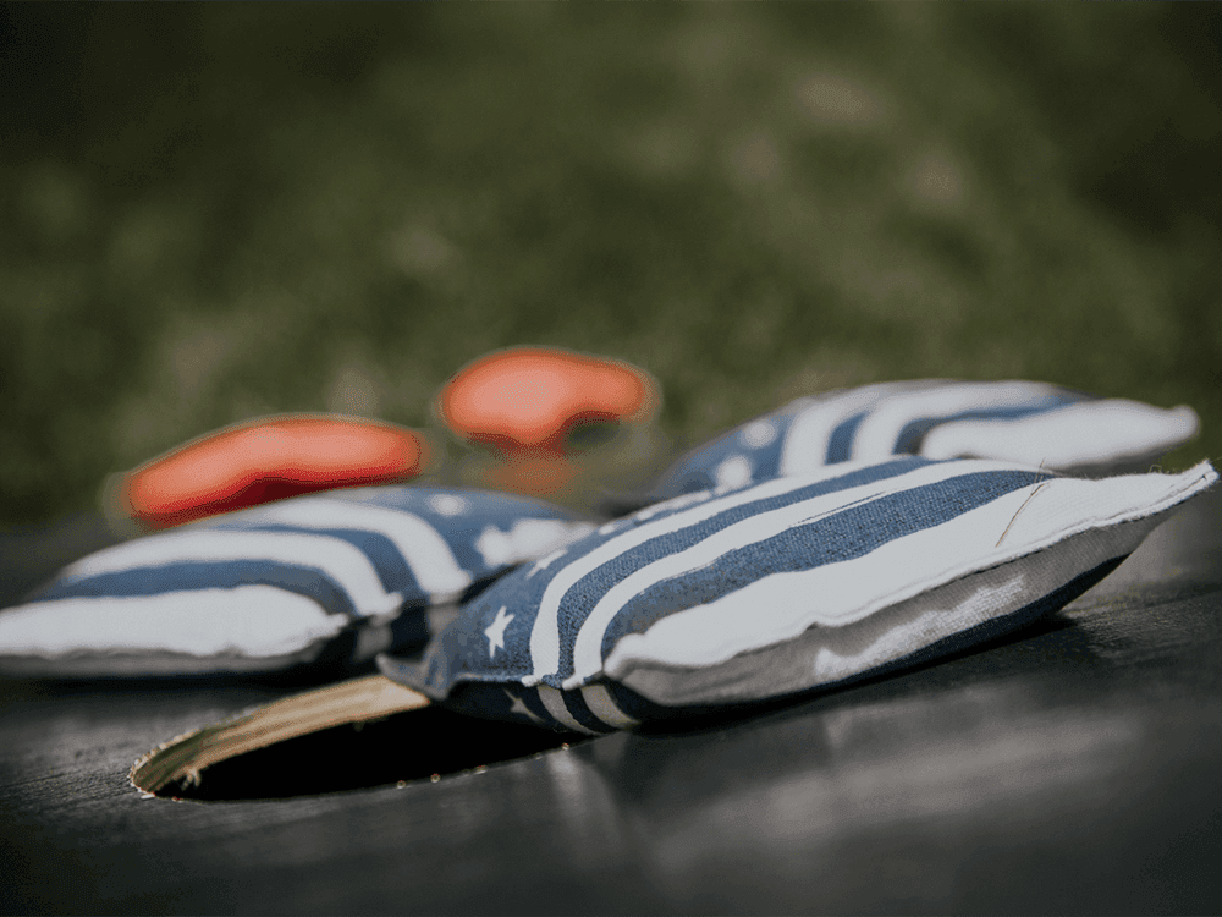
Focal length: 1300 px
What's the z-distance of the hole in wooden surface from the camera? approximately 0.305 metres
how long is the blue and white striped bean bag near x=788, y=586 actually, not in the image approximately 0.165 metres
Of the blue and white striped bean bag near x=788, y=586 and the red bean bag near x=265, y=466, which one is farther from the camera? the red bean bag
